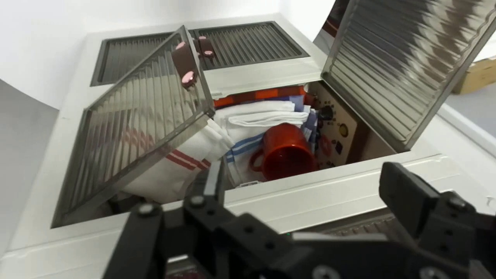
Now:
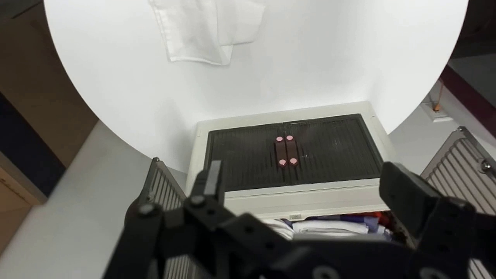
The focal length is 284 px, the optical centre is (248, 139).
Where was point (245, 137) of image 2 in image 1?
[148, 42]
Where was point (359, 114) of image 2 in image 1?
[273, 21]
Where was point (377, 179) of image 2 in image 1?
[298, 59]
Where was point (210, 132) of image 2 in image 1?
[104, 41]
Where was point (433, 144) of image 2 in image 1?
hidden
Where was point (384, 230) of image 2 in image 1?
[310, 109]
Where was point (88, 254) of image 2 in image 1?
out of view
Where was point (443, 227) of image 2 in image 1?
on the gripper
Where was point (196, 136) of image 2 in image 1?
[84, 45]
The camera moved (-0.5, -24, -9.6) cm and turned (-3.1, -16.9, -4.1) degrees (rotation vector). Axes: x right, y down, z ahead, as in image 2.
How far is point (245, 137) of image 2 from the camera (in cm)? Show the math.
In image 1: (148, 42)
Lens distortion: small
Corrected for the turn = (148, 42) rotated by (3.1, 16.9, 4.1) degrees = (242, 26)
Parallax in y = 26 - 137 = -111 px
Pixels from centre = 26 - 139 = -113 px
Depth = (focal length × move down - pixels from centre × move ahead) / parallax = (284 × (-24) - (-113) × (-9.6)) / (-111) = (-6816 - 1084.8) / (-111) = -7900.8 / (-111) = 71.2 cm
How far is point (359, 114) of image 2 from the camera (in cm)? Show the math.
In image 1: (273, 21)
Lens distortion: small
Corrected for the turn = (273, 21) rotated by (3.1, 16.9, 4.1) degrees = (374, -2)
Parallax in y = -2 - 114 = -116 px
Pixels from centre = -2 - 139 = -141 px
Depth = (focal length × move down - pixels from centre × move ahead) / parallax = (284 × (-24) - (-141) × (-9.6)) / (-116) = (-6816 - 1353.6) / (-116) = -8169.6 / (-116) = 70.4 cm
